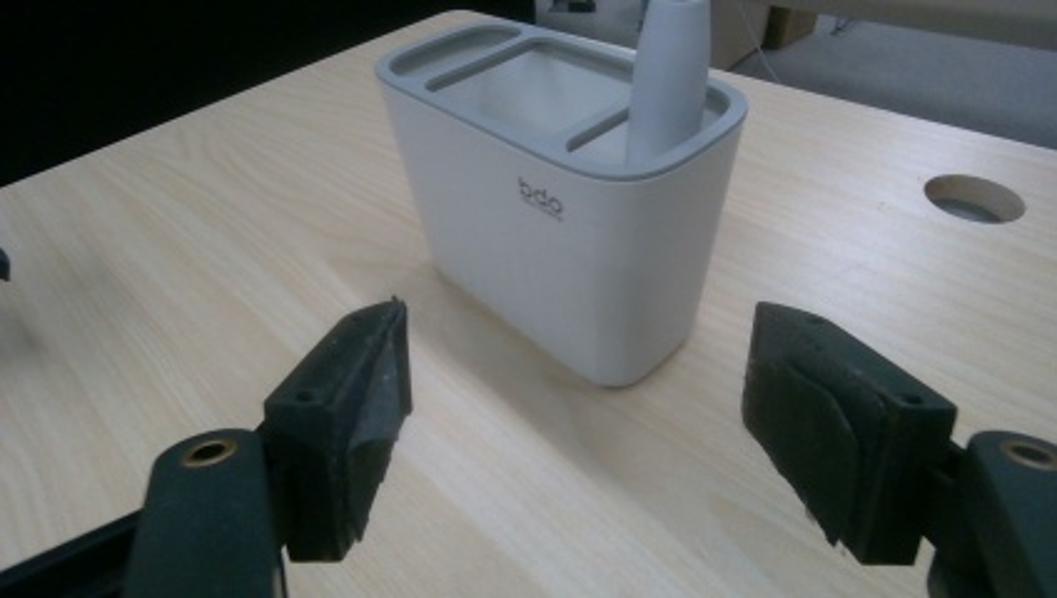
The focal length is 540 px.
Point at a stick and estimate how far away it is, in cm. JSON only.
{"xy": [666, 75], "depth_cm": 16.1}
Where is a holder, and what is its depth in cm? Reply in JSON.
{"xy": [562, 235], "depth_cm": 18.4}
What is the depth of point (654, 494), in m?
0.21
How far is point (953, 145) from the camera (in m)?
0.36
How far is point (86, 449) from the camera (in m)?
0.24
